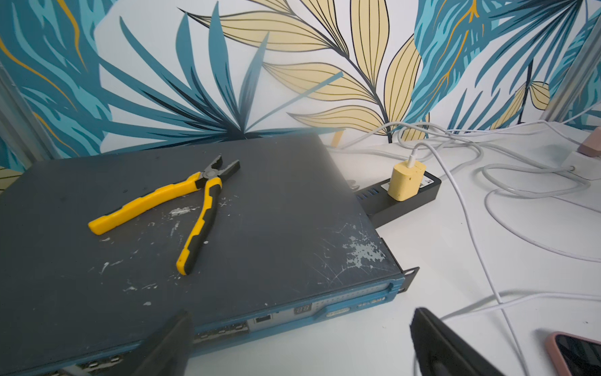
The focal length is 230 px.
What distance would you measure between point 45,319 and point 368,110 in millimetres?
546

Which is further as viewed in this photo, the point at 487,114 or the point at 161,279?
the point at 487,114

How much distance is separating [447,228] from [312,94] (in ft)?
1.05

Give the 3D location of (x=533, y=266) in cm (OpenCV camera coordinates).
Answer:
(28.4, 8.9, 27.1)

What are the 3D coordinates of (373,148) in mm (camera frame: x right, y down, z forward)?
(164, -82, 508)

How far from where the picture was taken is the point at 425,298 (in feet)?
0.79

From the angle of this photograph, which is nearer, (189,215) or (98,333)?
(98,333)

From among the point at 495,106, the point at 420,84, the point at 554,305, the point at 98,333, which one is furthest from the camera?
the point at 495,106

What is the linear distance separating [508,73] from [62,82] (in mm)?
912

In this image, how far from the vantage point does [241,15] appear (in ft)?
1.17

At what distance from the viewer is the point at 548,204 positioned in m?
0.36

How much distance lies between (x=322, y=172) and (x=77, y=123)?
0.41m

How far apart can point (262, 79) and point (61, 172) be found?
33.1 centimetres

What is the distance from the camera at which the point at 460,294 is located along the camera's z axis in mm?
245

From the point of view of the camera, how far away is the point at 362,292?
8.24 inches

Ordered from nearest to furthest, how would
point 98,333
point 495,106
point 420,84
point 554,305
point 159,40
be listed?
1. point 98,333
2. point 554,305
3. point 159,40
4. point 420,84
5. point 495,106

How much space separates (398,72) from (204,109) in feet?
1.31

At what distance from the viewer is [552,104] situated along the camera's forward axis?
0.65m

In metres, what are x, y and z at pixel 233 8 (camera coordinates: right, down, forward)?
(-0.103, -0.259, 0.350)

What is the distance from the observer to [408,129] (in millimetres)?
554

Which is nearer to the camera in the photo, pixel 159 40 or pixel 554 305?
pixel 554 305

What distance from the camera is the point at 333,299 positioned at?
205 millimetres

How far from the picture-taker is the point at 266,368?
19.4 centimetres
